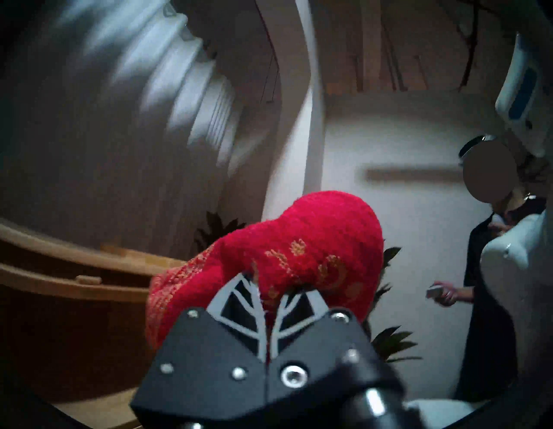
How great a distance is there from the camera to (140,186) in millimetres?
1201

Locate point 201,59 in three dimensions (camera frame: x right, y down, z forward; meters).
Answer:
(-0.671, -1.431, 1.771)

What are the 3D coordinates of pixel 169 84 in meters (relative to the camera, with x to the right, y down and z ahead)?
(-0.770, -0.953, 1.410)

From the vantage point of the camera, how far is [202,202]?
69.55 inches

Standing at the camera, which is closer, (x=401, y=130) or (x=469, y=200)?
(x=469, y=200)

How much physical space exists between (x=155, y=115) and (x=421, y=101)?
2482mm

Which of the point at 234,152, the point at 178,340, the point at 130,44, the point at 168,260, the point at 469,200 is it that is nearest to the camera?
the point at 178,340

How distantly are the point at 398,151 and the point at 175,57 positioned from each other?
6.761ft

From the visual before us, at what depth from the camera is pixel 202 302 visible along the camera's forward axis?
4.54 inches

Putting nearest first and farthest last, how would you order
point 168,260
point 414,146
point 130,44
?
point 168,260 → point 130,44 → point 414,146

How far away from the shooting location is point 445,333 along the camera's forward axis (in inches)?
48.46

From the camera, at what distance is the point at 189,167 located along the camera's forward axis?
5.282 ft

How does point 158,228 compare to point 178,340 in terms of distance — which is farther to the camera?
point 158,228

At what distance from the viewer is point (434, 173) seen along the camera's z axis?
1.640 metres

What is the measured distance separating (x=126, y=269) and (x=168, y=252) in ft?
3.976

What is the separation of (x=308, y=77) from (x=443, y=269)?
1.725m

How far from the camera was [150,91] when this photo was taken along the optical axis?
1.265m

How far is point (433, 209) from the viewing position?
5.090 ft

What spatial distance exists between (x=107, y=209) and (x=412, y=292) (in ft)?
6.619

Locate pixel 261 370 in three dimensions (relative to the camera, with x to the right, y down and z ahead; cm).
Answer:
(-0.3, 4.4, 5.5)

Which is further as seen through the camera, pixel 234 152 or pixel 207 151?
pixel 234 152

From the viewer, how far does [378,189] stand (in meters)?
1.723

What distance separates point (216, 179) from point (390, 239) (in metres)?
1.581
